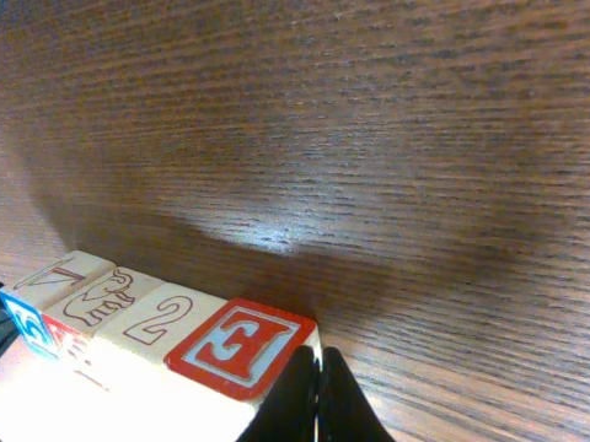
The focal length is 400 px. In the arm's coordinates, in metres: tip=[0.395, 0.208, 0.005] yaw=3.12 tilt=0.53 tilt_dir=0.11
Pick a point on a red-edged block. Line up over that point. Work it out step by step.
Red-edged block: at (232, 355)
Spot straight below the gripper: (338, 333)
Error right in the picture: about -0.019 m
Error up in the picture: about 0.000 m
Picture right, in the arm's axes = (cos(yaw), sin(yaw)) = (cos(3.12), sin(3.12)) = (-1.000, 0.022)
Picture up, in the arm's axes = (-sin(yaw), cos(yaw)) = (-0.022, -1.000)
Move = error right * picture right + error up * picture up = -0.019 * (-1.000, 0.022) + 0.000 * (-0.022, -1.000) = (0.019, 0.000) m
Target = tip + move = (0.395, 0.208) + (0.019, 0.000) = (0.414, 0.208) m
Distance to move = sqrt(0.019^2 + 0.000^2) = 0.019 m
Already lined up (within 0.02 m)? 0.019 < 0.02, so yes
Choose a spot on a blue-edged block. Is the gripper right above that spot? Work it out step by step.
Blue-edged block: at (25, 314)
Spot straight below the gripper: (338, 333)
Error right in the picture: about -0.106 m
Error up in the picture: about -0.018 m (measured in the arm's xy plane; from this camera angle, the point appears above the landing spot)
Picture right, in the arm's axes = (cos(yaw), sin(yaw)) = (cos(3.12), sin(3.12)) = (-1.000, 0.022)
Picture up, in the arm's axes = (-sin(yaw), cos(yaw)) = (-0.022, -1.000)
Move = error right * picture right + error up * picture up = -0.106 * (-1.000, 0.022) + (-0.018) * (-0.022, -1.000) = (0.106, 0.016) m
Target = tip + move = (0.395, 0.208) + (0.106, 0.016) = (0.501, 0.224) m
Distance to move = sqrt(0.106^2 + 0.016^2) = 0.107 m
Lined up (within 0.02 m)? 0.107 >= 0.02, so no
